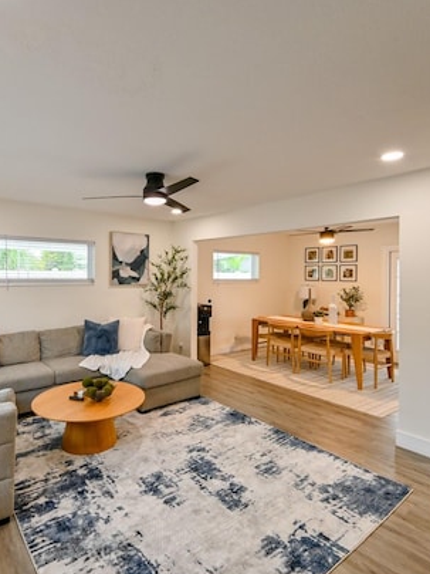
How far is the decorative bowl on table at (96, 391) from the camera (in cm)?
308.3
